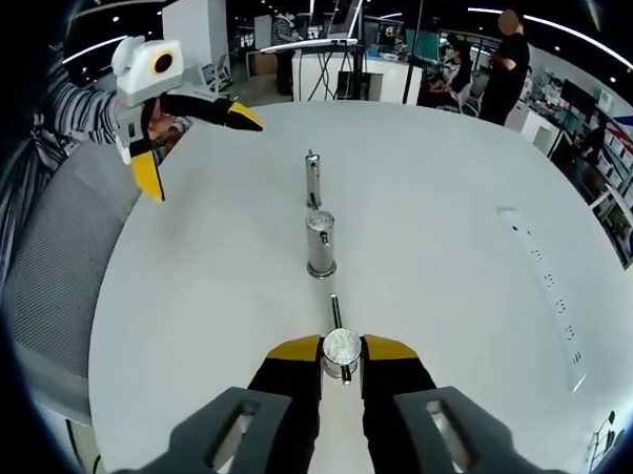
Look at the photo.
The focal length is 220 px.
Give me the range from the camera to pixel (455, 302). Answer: That's 0.174m.
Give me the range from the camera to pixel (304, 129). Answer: That's 0.390m.
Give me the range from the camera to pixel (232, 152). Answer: That's 0.345m.
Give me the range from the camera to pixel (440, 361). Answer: That's 0.142m.
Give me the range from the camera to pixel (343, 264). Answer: That's 0.206m.
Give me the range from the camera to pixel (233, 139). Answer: That's 0.381m.
